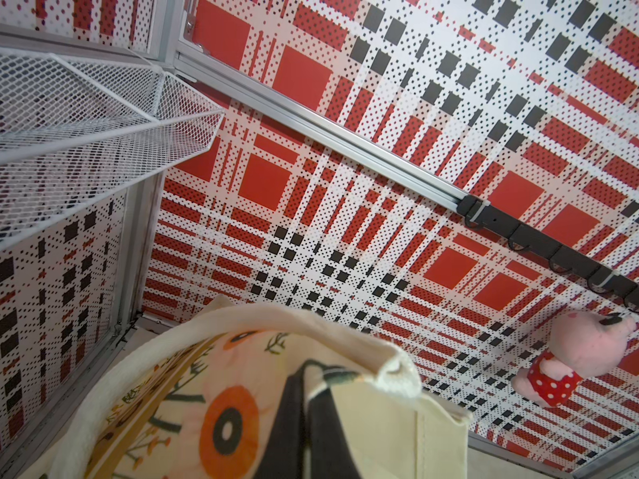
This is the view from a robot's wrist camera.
Which has the larger depth value, the spot at pixel (x=507, y=364) or the spot at pixel (x=161, y=45)?
The spot at pixel (x=507, y=364)
Which has the larger depth value, the spot at pixel (x=33, y=272) or the spot at pixel (x=580, y=147)?
The spot at pixel (x=580, y=147)
Which has the larger depth value, the spot at pixel (x=341, y=174) or the spot at pixel (x=335, y=250)?
The spot at pixel (x=335, y=250)
Does the spot at pixel (x=202, y=237) lie beyond 30 centimetres of the camera? Return a boolean.
True
Estimate the true distance between the spot at pixel (x=341, y=174) and the spot at pixel (x=335, y=250). (Unit: centimeters)
13.2 centimetres
Quick check: how far is the spot at pixel (x=580, y=147) from the spot at pixel (x=202, y=237) in centimeters?
59.6 centimetres
Checking: how far is the spot at pixel (x=161, y=45) from the spot at pixel (x=33, y=272) in centimeters?
28.1 centimetres
